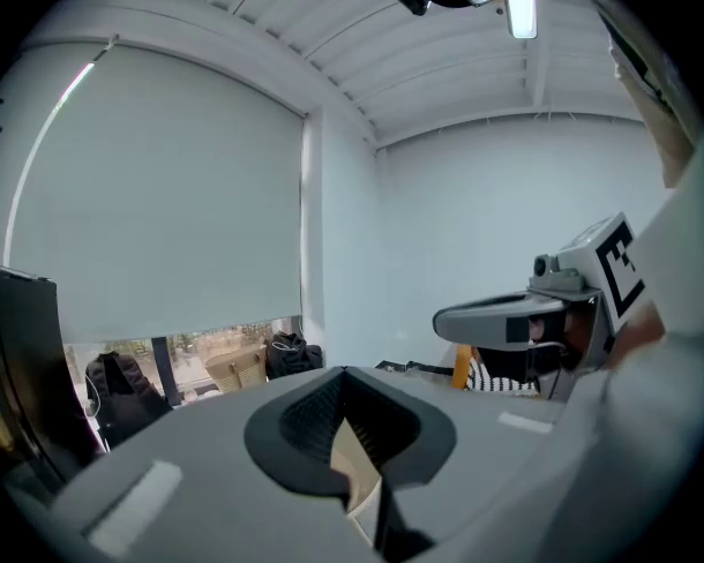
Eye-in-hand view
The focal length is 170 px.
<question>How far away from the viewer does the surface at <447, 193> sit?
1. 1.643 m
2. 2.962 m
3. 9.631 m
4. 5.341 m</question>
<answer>1</answer>
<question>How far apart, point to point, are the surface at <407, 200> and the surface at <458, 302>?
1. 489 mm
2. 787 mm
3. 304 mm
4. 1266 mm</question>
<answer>4</answer>
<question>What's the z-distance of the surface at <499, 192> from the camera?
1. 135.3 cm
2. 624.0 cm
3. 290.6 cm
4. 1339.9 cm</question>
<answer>1</answer>
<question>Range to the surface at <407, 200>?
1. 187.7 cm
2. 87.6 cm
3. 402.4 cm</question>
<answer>1</answer>
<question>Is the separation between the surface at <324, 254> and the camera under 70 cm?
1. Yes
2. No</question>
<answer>2</answer>
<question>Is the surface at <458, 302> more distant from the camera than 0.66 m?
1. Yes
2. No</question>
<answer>1</answer>
